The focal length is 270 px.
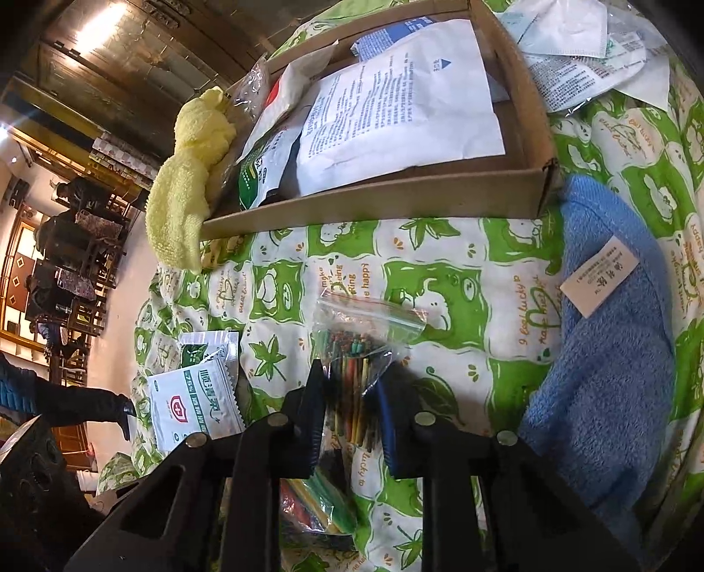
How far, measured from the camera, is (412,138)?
0.297 feet

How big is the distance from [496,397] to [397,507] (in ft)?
0.213

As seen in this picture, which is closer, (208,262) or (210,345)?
(210,345)

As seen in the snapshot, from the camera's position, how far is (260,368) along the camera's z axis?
14.8cm

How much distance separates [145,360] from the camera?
0.649 ft

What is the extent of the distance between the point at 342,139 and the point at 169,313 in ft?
0.725

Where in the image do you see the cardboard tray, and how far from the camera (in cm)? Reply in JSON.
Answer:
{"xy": [374, 203], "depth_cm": 11.0}

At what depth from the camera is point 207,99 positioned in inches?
7.68

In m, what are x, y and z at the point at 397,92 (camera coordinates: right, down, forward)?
(0.021, -0.092, 0.095)

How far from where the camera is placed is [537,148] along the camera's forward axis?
68 millimetres

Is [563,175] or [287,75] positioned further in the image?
[287,75]

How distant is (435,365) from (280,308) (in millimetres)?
92

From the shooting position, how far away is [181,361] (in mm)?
171

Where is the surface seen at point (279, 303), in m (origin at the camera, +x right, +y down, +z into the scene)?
(-0.042, 0.004, 0.153)

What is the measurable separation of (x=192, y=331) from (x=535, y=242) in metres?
0.223

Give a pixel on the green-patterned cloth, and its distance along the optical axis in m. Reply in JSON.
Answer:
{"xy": [440, 273], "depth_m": 0.108}

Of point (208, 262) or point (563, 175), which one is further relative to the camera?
point (208, 262)

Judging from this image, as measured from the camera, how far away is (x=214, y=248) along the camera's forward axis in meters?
0.200

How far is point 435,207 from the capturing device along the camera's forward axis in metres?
0.104
